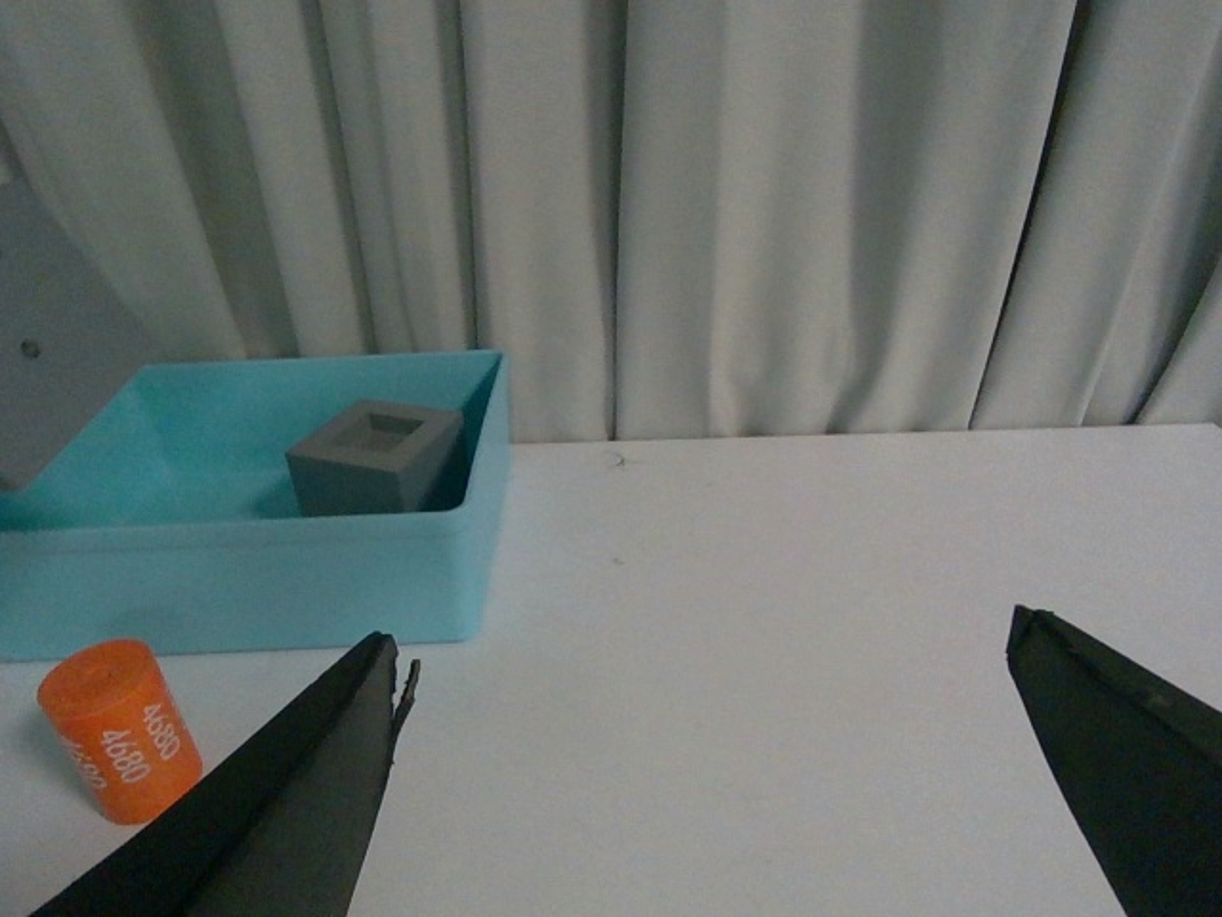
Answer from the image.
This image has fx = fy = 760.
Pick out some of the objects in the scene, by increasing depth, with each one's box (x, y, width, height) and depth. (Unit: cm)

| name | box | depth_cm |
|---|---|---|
| orange cylinder | [38, 638, 164, 185] | 33.2 |
| gray square block | [286, 401, 182, 115] | 50.2 |
| gray curtain | [0, 0, 1222, 439] | 56.8 |

